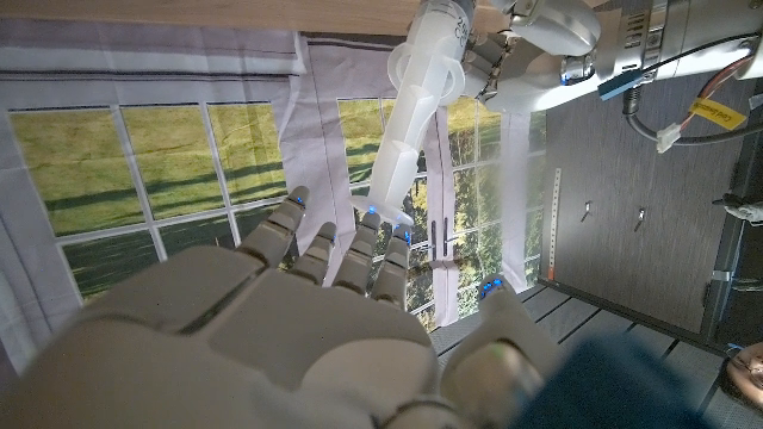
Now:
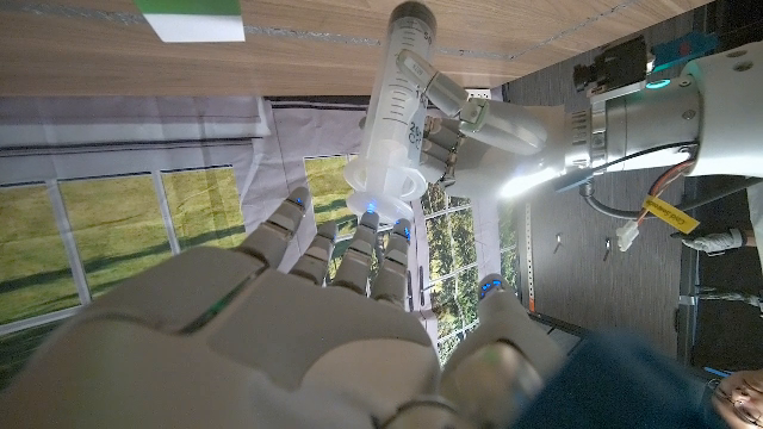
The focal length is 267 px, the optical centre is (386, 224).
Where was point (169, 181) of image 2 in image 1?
[215, 114]
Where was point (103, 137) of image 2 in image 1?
[155, 66]
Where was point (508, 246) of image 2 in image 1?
[535, 205]
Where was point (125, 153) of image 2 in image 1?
[175, 83]
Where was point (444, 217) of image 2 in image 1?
[472, 170]
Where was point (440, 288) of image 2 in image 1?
[463, 242]
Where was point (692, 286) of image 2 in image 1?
[729, 261]
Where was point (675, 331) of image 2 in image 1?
[702, 307]
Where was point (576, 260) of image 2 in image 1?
[604, 230]
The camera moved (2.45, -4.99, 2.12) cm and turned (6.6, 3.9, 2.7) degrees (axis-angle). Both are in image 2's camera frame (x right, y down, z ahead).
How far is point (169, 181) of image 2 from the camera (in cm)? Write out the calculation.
In image 1: (215, 114)
Lens distortion: small, but non-square pixels can throw off triangulation
Estimated depth ≈ 49.9 cm
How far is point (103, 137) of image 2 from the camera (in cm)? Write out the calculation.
In image 1: (155, 66)
Lens distortion: small, but non-square pixels can throw off triangulation
Estimated depth ≈ 45.1 cm
